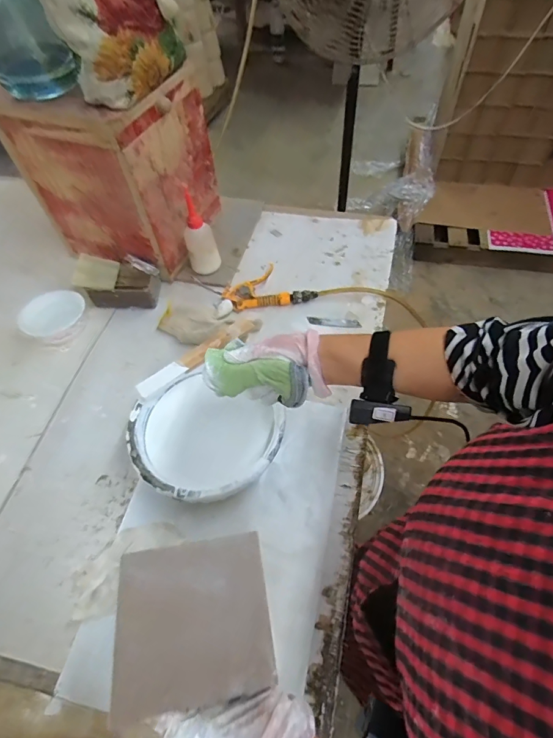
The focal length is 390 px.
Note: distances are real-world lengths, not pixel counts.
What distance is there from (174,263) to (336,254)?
1.138 ft

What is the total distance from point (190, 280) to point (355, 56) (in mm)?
786

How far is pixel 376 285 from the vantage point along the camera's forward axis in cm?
79.7

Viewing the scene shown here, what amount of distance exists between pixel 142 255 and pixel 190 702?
72.5cm

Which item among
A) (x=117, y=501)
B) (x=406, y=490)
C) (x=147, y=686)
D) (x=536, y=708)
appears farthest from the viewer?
(x=406, y=490)

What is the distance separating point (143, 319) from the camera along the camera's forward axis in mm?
800

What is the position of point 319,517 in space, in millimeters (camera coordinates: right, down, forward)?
(66, 216, 562)

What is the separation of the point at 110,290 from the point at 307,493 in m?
0.529

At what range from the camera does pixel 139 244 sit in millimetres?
780

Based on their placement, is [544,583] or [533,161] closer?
[544,583]

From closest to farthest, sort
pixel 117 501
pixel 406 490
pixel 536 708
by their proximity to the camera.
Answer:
1. pixel 536 708
2. pixel 117 501
3. pixel 406 490

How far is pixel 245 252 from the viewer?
0.896m

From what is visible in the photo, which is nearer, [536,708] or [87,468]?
[536,708]

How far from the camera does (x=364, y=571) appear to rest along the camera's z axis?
0.440m

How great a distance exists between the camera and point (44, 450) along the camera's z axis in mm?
663

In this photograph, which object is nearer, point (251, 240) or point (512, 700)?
point (512, 700)

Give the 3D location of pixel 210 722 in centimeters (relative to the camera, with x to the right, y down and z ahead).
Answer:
(-4.3, 24.0, 26.3)

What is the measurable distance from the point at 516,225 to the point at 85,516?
1876 millimetres

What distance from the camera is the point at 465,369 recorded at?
0.382m

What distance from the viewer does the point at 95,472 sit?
642mm

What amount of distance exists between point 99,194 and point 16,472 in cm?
48.3

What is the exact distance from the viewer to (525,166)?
5.547ft

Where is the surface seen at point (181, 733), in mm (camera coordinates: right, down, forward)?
(-61, 239, 256)
